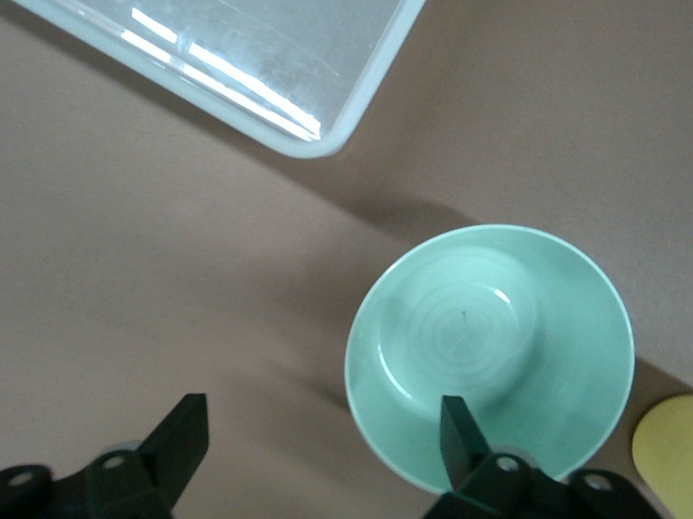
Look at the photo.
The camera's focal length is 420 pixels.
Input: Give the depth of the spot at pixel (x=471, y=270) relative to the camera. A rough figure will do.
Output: 214 mm.
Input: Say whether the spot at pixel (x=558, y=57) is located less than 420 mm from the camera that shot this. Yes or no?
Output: Yes.
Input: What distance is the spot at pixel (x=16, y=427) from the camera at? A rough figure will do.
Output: 231 mm.
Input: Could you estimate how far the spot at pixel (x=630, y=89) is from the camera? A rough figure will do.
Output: 202 mm.
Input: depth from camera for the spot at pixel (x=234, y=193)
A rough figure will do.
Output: 211 mm.
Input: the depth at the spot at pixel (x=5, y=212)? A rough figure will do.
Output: 214 mm.
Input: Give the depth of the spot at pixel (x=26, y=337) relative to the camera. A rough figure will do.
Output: 223 mm.
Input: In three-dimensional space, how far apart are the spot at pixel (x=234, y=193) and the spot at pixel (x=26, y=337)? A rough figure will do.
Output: 138 mm.
